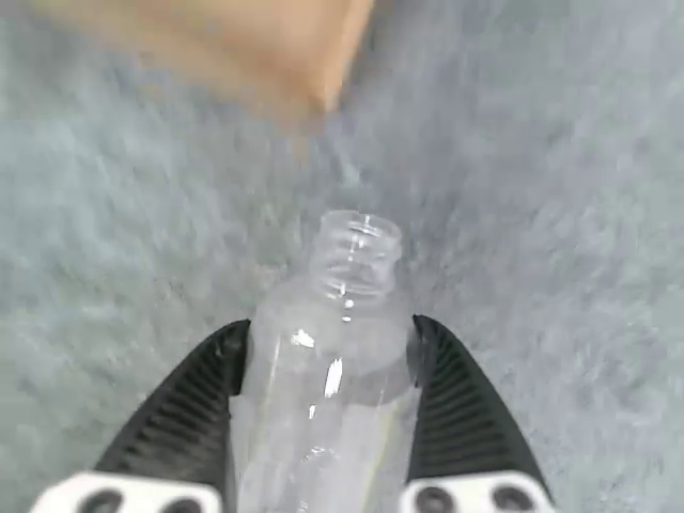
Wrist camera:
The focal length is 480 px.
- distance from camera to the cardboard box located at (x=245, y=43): 0.176m.
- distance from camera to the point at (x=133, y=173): 0.175m.
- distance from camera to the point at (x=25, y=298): 0.174m.
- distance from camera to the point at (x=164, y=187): 0.179m.
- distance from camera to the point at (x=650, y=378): 0.252m.
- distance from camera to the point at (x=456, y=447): 0.089m.
